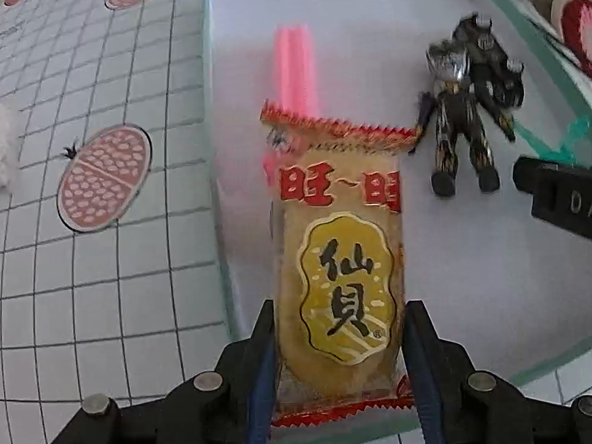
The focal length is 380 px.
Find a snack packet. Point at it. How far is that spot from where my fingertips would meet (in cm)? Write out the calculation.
Where the fingertips would meet: at (339, 313), depth ≈ 13.1 cm
Snack packet: at (336, 199), depth ≈ 11.8 cm
Forward = object depth - fingertip depth = 11.8 - 13.1 = -1.3 cm
Right of the fingertips ≈ -0.1 cm
Down from the fingertips ≈ -4.0 cm
Distance = √(forward² + right² + down²) = √((-1.3)² + (-0.1)² + (-4.0)²) = 4.2 cm
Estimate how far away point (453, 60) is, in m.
0.20
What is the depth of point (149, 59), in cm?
22.5
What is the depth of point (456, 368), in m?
0.09
